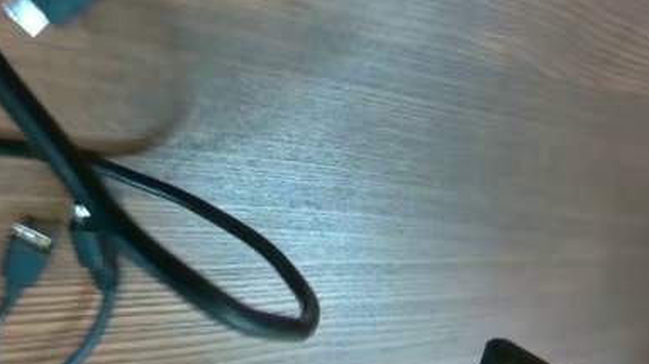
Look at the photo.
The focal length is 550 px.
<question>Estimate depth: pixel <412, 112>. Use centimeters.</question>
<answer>25.1 centimeters from the camera.</answer>
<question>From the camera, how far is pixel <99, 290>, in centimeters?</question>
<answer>Estimated at 22.6 centimeters.</answer>
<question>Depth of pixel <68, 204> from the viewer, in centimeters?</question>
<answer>It's 19.3 centimeters away.</answer>
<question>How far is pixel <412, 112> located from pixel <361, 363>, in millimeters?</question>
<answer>I get 196 millimeters.</answer>
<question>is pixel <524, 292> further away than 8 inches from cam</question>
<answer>Yep.</answer>
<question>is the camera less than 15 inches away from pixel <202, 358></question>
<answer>Yep.</answer>
